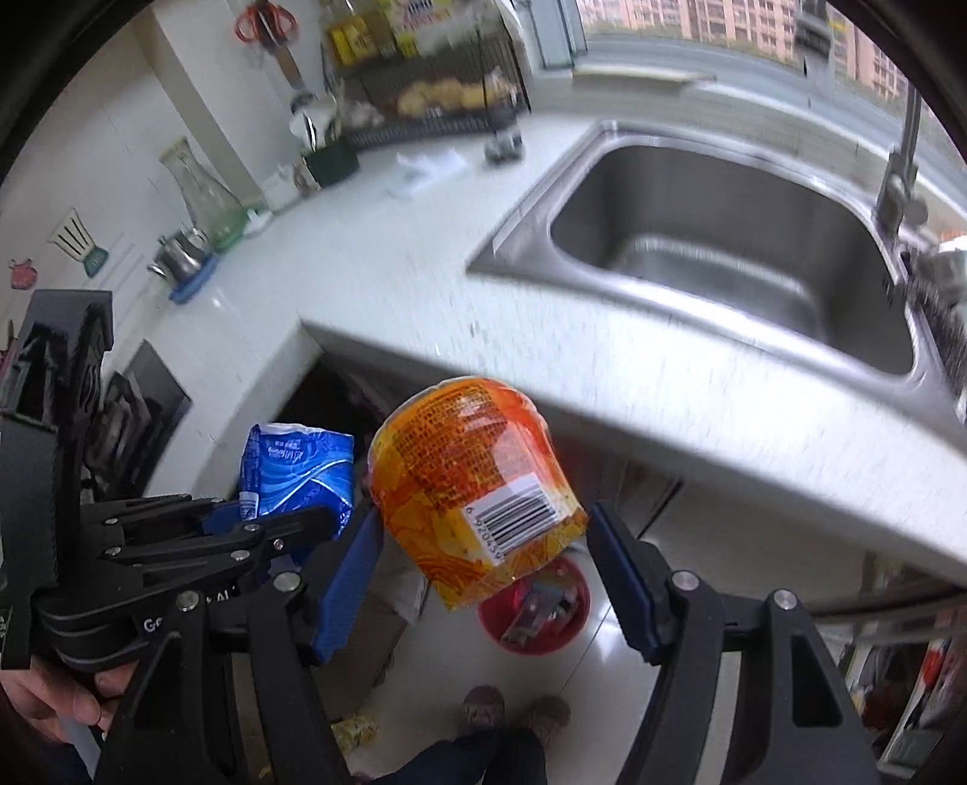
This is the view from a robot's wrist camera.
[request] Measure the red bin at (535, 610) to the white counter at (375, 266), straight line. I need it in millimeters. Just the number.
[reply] 744
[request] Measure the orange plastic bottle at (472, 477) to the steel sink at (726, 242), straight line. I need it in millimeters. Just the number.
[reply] 566
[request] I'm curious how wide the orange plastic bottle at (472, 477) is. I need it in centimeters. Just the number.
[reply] 5.7
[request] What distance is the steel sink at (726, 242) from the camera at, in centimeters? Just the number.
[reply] 42.9
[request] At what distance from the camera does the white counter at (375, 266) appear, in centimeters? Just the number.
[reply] 32.5
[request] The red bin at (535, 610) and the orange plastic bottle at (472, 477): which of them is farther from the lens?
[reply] red bin
